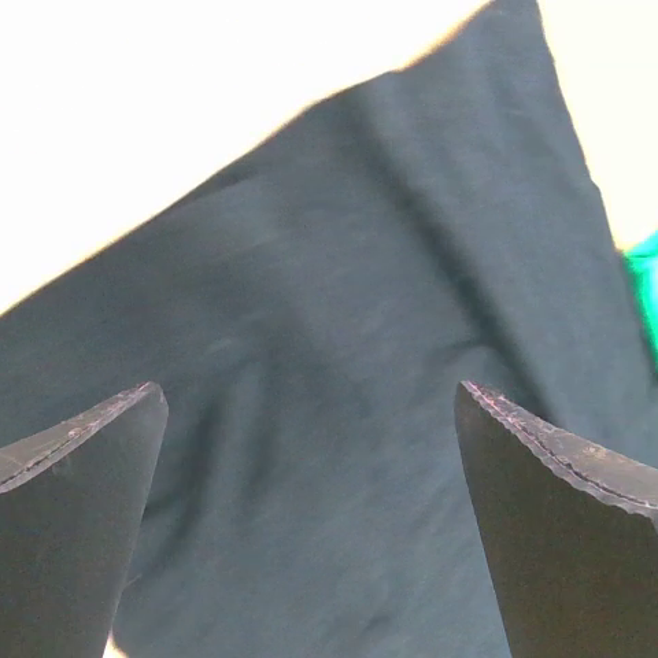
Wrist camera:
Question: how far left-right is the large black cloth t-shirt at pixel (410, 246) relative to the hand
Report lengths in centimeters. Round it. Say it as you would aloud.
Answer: Right by four centimetres

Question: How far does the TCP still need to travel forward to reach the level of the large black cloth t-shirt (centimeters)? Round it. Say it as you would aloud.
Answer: Ten centimetres

